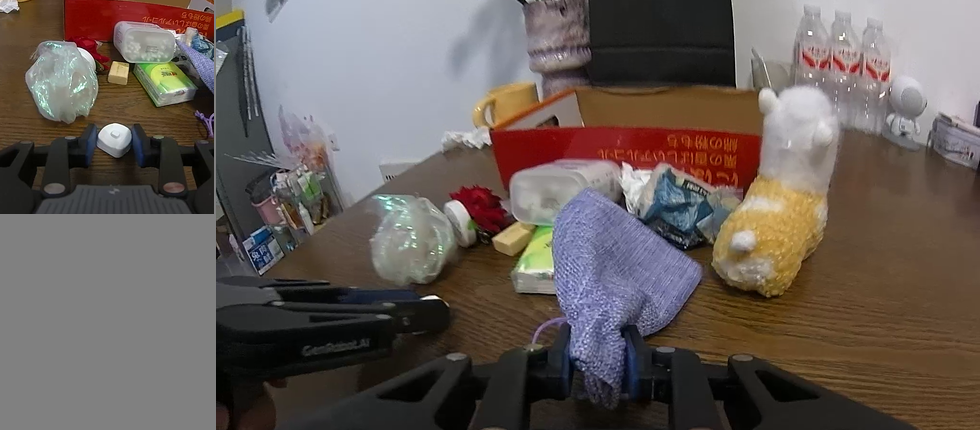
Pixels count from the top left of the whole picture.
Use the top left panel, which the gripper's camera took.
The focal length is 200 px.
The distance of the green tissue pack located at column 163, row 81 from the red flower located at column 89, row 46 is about 0.093 m.
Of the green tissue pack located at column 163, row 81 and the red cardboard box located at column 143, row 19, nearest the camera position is the green tissue pack.
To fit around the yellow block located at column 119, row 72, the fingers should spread 0.023 m.
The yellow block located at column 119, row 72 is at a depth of 0.237 m.
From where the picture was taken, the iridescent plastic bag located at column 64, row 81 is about 0.154 m away.
